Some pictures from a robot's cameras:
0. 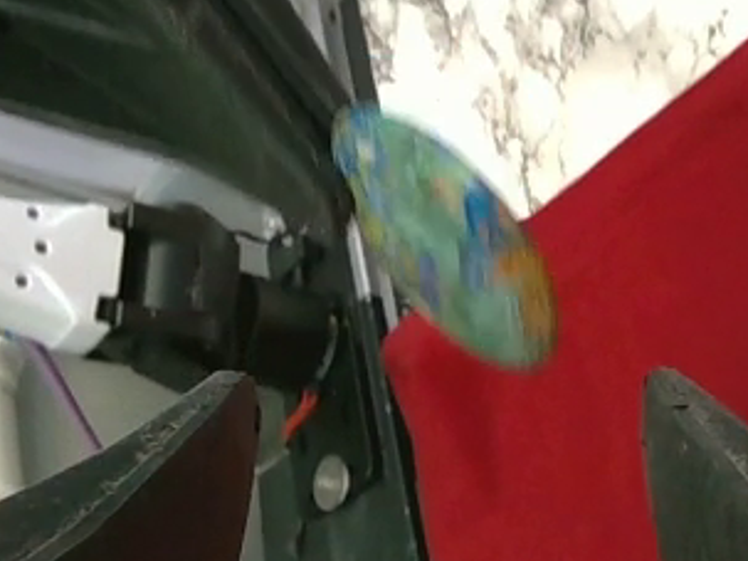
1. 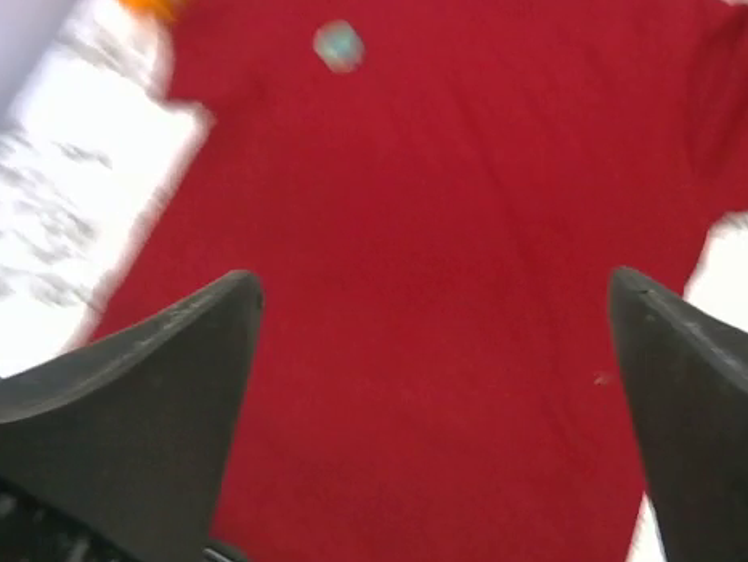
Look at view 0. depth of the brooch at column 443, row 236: 12.7 cm.
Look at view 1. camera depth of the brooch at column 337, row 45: 62.7 cm.
